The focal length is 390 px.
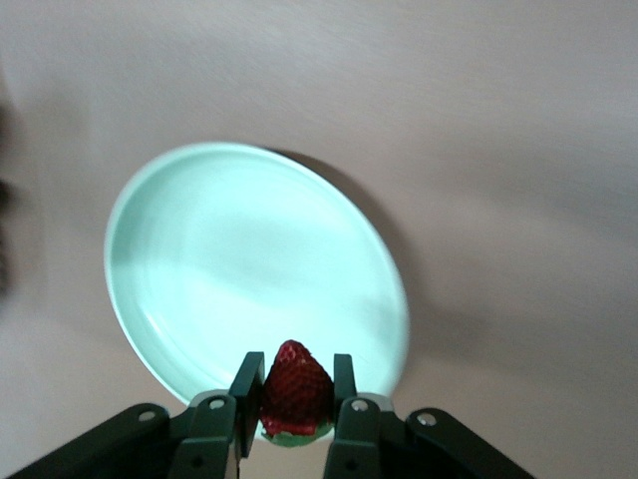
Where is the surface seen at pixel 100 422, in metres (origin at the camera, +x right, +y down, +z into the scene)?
(-0.210, 0.169, 0.362)

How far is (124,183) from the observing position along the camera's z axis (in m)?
0.26

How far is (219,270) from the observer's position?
0.26m

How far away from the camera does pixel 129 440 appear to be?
0.323ft

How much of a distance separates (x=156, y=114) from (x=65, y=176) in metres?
0.10

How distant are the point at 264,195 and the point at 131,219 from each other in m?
0.09

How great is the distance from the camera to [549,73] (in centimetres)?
17.5

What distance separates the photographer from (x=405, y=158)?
0.671 ft

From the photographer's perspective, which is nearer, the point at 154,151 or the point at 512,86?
the point at 512,86

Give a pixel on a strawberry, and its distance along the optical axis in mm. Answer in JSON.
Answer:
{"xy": [296, 392], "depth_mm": 137}

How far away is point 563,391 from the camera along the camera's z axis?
22.2 centimetres

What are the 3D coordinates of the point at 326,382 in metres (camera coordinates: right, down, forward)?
(0.002, 0.052, 0.144)

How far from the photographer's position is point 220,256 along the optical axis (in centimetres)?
25.4

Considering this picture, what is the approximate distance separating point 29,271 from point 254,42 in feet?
0.89

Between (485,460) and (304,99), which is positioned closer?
(485,460)

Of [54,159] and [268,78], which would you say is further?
[54,159]

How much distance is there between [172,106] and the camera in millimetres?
233

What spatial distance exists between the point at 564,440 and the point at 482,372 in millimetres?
65
